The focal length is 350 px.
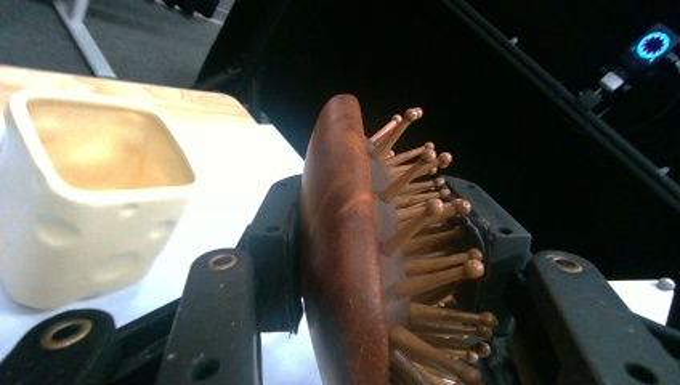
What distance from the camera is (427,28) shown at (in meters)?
1.07

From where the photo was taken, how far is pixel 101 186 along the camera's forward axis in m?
0.25

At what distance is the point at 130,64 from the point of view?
146.9cm

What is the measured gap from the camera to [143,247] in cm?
21.6

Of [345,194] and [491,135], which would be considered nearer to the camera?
[345,194]

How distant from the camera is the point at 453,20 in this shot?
102.3 centimetres

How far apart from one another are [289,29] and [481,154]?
85.6 cm

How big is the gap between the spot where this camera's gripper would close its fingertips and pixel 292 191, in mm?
28

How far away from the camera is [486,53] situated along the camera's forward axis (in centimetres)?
99.1

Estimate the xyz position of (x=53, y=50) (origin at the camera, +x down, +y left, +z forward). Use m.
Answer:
(-0.512, 1.029, 1.244)

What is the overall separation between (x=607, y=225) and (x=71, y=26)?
1.96m

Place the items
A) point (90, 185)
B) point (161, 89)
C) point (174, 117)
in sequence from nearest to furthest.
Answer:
1. point (90, 185)
2. point (174, 117)
3. point (161, 89)

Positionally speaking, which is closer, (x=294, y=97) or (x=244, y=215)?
(x=244, y=215)

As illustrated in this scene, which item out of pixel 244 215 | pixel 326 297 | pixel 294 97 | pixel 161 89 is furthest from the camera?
pixel 294 97

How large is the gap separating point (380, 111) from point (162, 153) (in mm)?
1022

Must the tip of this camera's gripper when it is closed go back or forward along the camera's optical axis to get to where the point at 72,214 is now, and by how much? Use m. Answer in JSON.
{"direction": "forward", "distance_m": 0.052}

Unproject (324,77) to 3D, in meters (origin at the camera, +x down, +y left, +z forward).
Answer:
(-0.424, 0.050, 1.288)

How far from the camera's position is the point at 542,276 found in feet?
0.22

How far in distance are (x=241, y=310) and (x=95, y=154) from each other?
230mm

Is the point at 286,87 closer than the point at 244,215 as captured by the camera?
No

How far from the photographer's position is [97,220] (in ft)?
0.57

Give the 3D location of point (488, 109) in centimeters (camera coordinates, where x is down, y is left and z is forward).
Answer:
(-24.2, -44.1, 101.8)

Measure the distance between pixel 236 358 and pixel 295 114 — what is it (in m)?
1.38

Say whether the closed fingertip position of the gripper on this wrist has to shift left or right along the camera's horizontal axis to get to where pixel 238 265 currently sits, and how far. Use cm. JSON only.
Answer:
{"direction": "left", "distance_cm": 3.1}

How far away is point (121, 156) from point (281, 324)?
220 millimetres

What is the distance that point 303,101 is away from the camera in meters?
1.35

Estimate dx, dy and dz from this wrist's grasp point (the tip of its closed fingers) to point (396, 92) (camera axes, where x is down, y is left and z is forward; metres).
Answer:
(-0.339, -0.184, 1.043)
